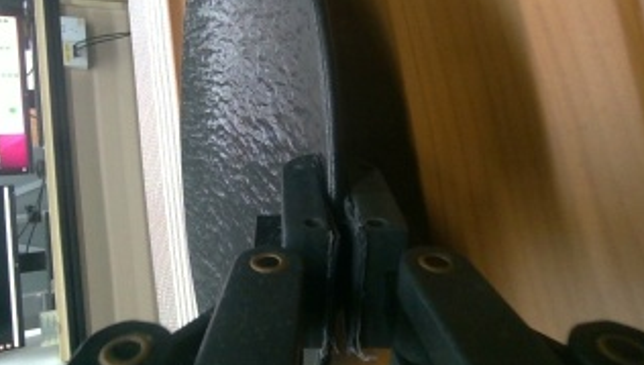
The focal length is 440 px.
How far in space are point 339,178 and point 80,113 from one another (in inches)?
61.05

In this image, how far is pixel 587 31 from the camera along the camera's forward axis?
85 millimetres

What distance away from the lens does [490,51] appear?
10.3 centimetres

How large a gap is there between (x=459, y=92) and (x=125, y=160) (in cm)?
152.9

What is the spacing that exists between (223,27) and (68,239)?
3.531 ft

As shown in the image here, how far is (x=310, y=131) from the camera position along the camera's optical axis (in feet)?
0.469

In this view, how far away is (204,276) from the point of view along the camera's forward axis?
0.761 feet

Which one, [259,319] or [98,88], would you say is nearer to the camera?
[259,319]

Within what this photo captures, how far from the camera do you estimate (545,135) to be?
9.5 centimetres

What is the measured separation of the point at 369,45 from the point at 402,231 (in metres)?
0.062

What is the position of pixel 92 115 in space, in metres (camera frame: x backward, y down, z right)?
(-1.418, -0.227, -0.774)

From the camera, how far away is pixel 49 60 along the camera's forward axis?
3.631 feet

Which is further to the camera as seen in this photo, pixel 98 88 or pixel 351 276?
pixel 98 88

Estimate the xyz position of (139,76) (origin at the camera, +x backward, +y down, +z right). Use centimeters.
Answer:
(-49.1, -12.3, -21.2)

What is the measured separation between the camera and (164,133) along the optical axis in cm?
40.1

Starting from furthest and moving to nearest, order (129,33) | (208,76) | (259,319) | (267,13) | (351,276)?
1. (129,33)
2. (208,76)
3. (267,13)
4. (351,276)
5. (259,319)

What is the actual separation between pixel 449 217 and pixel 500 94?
0.034 metres

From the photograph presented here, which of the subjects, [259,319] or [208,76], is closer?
[259,319]

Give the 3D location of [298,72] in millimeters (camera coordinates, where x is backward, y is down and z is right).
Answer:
(-148, -37, -8)

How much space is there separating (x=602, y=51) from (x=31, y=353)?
72.78 inches

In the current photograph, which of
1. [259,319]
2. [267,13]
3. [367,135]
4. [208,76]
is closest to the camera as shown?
[259,319]

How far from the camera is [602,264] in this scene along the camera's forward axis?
89 mm

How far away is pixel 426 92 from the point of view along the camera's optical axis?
4.73 inches
